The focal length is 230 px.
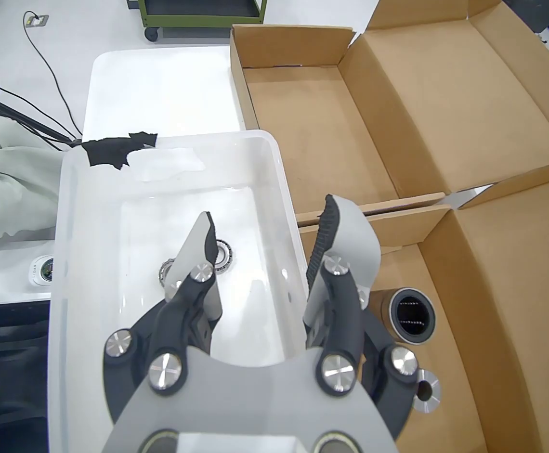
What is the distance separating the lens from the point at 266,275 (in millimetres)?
277

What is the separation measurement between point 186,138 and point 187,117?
0.499ft

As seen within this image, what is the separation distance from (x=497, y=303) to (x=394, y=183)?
185 millimetres

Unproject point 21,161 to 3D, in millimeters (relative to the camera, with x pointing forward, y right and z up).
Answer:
(383, -481, 121)

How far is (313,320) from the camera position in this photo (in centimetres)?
8.8

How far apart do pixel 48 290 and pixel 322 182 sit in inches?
21.75

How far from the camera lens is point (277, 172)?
0.216 meters

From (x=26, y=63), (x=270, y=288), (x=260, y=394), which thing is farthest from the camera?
(x=26, y=63)

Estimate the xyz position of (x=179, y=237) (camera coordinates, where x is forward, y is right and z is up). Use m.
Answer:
(0.275, -0.116, -0.014)

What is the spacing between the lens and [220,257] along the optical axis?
271 mm

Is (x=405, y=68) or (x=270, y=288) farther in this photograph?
(x=405, y=68)

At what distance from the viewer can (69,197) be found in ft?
0.593

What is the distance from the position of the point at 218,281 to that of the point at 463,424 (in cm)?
32.8

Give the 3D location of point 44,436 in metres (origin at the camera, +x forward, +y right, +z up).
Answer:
(0.403, -0.465, -0.431)

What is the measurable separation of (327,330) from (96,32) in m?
1.864

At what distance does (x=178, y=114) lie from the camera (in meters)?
0.332

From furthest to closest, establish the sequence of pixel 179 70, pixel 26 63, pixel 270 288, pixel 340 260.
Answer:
pixel 26 63, pixel 179 70, pixel 270 288, pixel 340 260

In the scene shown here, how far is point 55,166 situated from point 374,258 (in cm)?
62.2

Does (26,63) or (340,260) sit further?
(26,63)

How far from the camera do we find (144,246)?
26.4 centimetres

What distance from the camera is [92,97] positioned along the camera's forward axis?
0.317 metres

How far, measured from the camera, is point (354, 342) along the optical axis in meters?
0.066

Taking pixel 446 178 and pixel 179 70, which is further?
pixel 179 70
